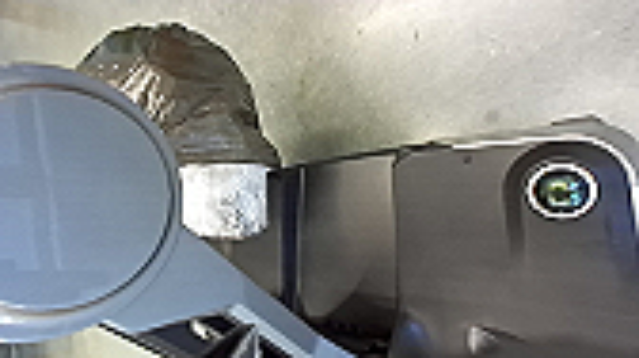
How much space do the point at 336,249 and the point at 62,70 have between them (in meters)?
0.402

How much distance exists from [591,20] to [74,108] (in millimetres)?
668

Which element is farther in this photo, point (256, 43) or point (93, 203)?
point (256, 43)

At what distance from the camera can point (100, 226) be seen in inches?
8.08

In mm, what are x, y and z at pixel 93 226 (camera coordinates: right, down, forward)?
(-133, 28, 203)

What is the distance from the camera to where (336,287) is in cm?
50.6

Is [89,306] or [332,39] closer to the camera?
[89,306]

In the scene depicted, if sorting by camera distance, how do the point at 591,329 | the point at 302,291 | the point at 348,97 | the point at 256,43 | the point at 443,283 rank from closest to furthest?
the point at 591,329 < the point at 443,283 < the point at 302,291 < the point at 348,97 < the point at 256,43

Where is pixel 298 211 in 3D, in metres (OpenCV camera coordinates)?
(-0.033, 0.053, 0.565)

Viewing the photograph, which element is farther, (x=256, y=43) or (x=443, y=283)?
(x=256, y=43)

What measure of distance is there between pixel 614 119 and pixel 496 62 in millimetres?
193

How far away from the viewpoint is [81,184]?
0.199 meters

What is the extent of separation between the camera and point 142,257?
222 millimetres

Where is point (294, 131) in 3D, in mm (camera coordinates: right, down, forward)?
(-60, -118, 852)

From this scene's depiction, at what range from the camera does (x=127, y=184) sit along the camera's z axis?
0.217 m

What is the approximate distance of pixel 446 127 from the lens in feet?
2.122

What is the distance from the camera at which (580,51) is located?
1.731 feet

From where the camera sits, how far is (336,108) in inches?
30.62

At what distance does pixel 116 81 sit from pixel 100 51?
0.190 ft

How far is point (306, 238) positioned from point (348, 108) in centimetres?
33.6

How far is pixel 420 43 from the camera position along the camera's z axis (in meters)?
0.668

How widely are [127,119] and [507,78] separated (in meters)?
0.591

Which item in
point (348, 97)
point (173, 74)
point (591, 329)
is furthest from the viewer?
point (348, 97)
